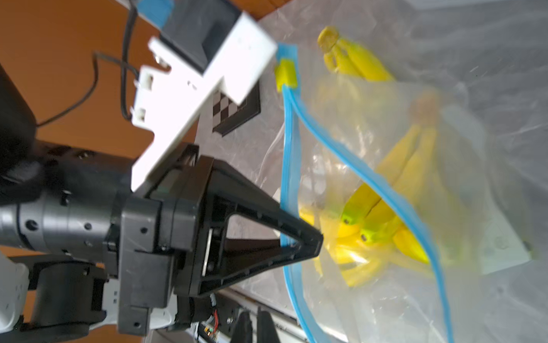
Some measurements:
Is the distance from the camera to the spot at (73, 231) greater than the distance to the spot at (218, 334)?
Options: Yes | No
No
What distance separates the spot at (533, 11) from the spot at (150, 168)?
Options: 51.0 centimetres | 83.9 centimetres
51.0 centimetres
Distance of the spot at (533, 11) from the lens?
Options: 37.2 centimetres | 24.1 centimetres
37.2 centimetres
Between the spot at (73, 231) and the spot at (218, 334), what's the distance?
Options: 56.7 centimetres | 88.9 centimetres | 139.4 centimetres
56.7 centimetres
How far is the spot at (70, 173) from where the picture was taken?
Options: 12.3 centimetres | 2.7 centimetres | 5.7 centimetres
12.3 centimetres
How far is the spot at (212, 34) from me, looking through this camera?
Options: 20.4 centimetres | 10.8 centimetres
10.8 centimetres
Quick check: how far is the spot at (372, 29) from the spot at (212, 34)?
Options: 51.1 centimetres | 102.8 centimetres
51.1 centimetres
